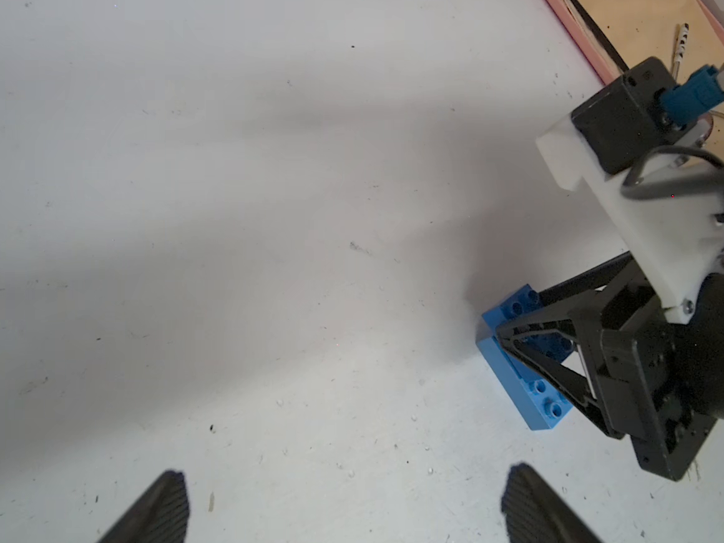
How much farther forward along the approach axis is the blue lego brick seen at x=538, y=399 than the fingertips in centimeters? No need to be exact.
12 cm
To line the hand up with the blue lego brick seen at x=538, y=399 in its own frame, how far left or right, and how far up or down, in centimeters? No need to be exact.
12 cm to the right / 10 cm down
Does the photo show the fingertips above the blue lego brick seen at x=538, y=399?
no
